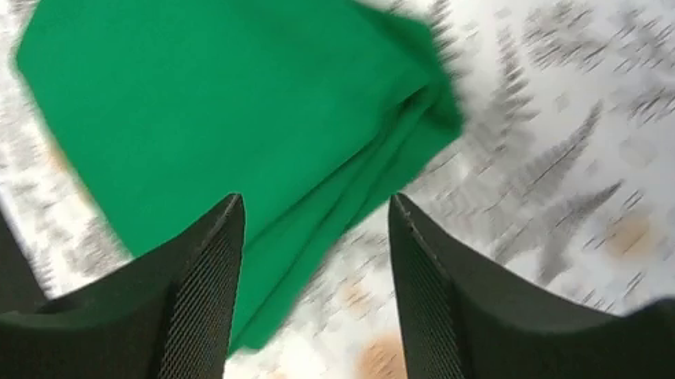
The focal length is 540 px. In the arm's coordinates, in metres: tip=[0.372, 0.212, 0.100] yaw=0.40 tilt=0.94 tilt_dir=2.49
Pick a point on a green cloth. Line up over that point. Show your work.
Green cloth: pixel (199, 70)
Where the gripper would land: (442, 164)
Offset right in the picture ≈ -0.118 m
Offset up in the picture ≈ 0.040 m
Picture right, in the arm's axes = (cos(yaw), sin(yaw)) = (cos(0.40), sin(0.40)) = (0.921, 0.389)
Picture up, in the arm's axes = (-sin(yaw), cos(yaw)) = (-0.389, 0.921)
Move = offset right · picture right + offset up · picture up = -0.118 · (0.921, 0.389) + 0.040 · (-0.389, 0.921) = (-0.124, -0.009) m
New position = tip + move = (0.372, 0.212) + (-0.124, -0.009) = (0.248, 0.203) m
Length of the move = √((-0.124)² + (-0.009)²) = 0.124 m
Lined up before moving (within 0.02 m)? 0.124 ≥ 0.02, so no
